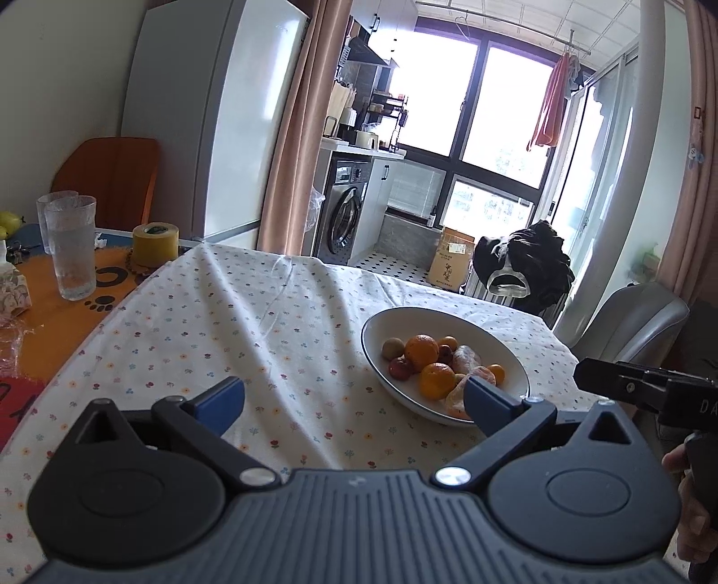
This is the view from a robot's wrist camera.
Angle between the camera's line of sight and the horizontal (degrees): 25
